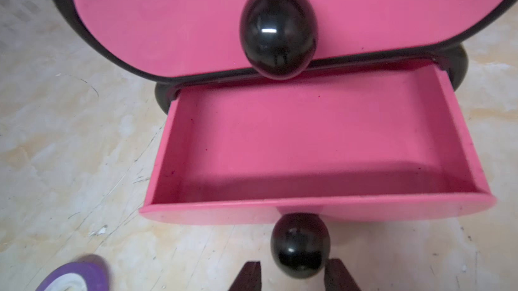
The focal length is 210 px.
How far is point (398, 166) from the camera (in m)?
0.138
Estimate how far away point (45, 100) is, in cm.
24.8
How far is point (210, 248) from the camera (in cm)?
15.2
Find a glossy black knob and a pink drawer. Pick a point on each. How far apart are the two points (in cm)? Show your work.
Glossy black knob: at (278, 23), depth ≈ 7.8 cm
Pink drawer: at (352, 145), depth ≈ 14.6 cm
Offset across the image ≈ 6.1 cm
Depth offset = 14.6 - 7.8 = 6.8 cm
Straight-line distance = √(offset across the image² + depth offset²) = √(6.1² + 6.8²) = 9.1 cm
